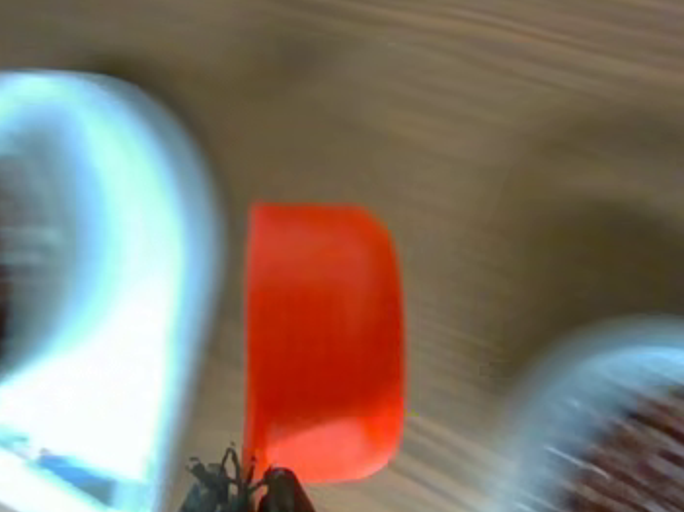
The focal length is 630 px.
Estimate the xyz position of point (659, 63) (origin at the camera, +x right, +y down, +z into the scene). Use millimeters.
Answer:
(109, -67, 235)

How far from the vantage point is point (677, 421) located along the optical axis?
191mm

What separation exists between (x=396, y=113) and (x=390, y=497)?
0.532ft

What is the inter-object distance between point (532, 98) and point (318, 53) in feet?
0.284

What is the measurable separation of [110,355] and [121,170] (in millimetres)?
82

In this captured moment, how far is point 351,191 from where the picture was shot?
268mm

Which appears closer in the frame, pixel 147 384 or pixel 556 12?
pixel 556 12

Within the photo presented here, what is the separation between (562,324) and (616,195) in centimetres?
5.1

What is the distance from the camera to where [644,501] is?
196mm

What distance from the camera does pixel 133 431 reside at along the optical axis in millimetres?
283

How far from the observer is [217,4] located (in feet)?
0.908

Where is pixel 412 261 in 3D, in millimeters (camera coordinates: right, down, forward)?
(27, 2, 264)

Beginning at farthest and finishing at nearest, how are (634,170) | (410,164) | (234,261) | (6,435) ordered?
(6,435)
(234,261)
(410,164)
(634,170)

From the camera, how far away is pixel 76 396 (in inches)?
11.37

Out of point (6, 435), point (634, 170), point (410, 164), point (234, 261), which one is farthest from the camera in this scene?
point (6, 435)

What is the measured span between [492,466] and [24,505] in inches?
10.10

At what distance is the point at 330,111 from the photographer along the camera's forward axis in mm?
267

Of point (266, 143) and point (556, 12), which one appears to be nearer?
point (556, 12)

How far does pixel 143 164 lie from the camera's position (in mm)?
252

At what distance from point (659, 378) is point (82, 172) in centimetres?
21.8

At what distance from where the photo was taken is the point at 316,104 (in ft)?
0.882

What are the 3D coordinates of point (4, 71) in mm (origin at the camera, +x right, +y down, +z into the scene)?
(-177, -98, 312)

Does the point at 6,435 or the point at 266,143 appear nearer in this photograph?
the point at 266,143
